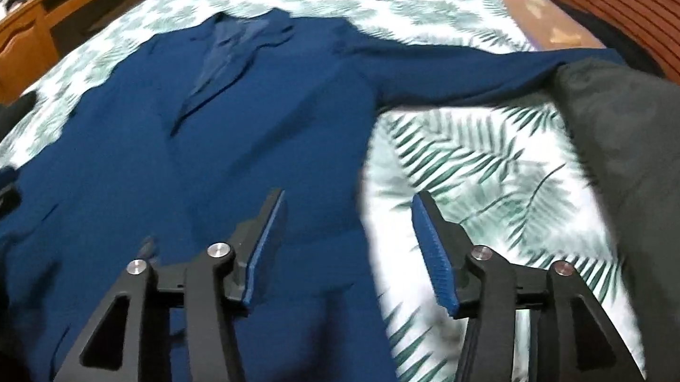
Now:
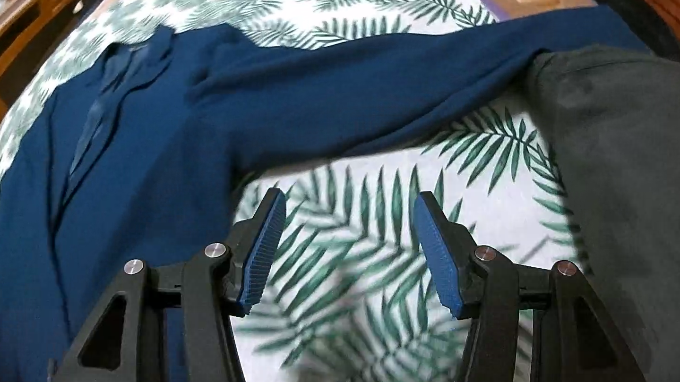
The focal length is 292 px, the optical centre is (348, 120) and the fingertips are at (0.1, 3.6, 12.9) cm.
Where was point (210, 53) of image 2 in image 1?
[340, 32]
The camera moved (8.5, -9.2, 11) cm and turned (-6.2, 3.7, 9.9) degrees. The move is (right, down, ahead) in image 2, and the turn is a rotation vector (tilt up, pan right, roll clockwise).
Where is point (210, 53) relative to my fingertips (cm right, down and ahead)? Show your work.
Same point in image 1: (340, 32)
Lens distortion: too large to triangulate
Depth ≈ 28.3 cm
Right of the camera ≈ -14.9 cm
Down from the camera ≈ -7.3 cm
Offset = (right, down, depth) − fingertips = (-14.9, -7.3, 28.3) − (0.1, 3.6, 12.9) = (-15.0, -10.9, 15.4) cm
Would closing now pinch that exact spot? no
